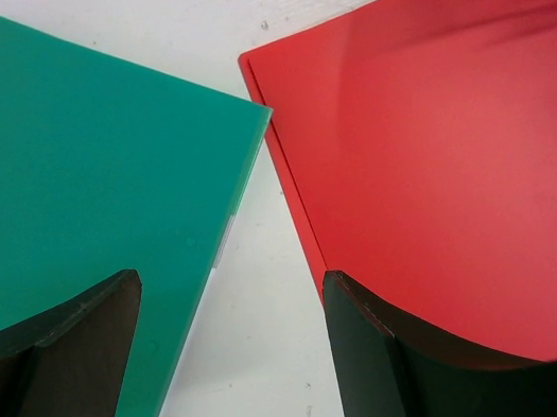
Q1. If the robot clears objects from left to right in the image, which does it pick first, the red folder seen at (434, 154) or the green folder seen at (85, 186)?
A1. the green folder

Q2. To reach the green folder seen at (85, 186) from the image centre, should the gripper move away from or towards the image's left edge?
A2. towards

Q3. If this photo were printed as a transparency, would the red folder seen at (434, 154) appear on the left or right when viewed face-up?
A3. right

